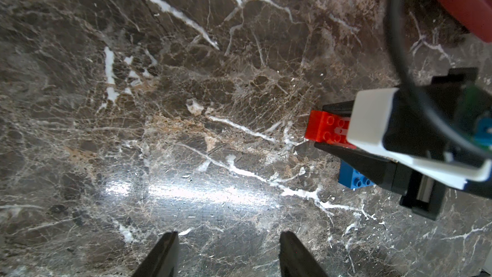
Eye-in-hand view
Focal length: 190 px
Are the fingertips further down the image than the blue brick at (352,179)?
yep
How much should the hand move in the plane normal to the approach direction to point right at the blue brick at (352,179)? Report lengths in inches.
right 6.2 inches and down 2.6 inches
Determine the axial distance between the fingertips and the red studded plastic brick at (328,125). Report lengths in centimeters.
12.6 centimeters
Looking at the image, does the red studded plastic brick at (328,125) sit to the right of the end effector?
yep
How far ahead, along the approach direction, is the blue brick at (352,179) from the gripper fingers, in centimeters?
12.5 centimeters
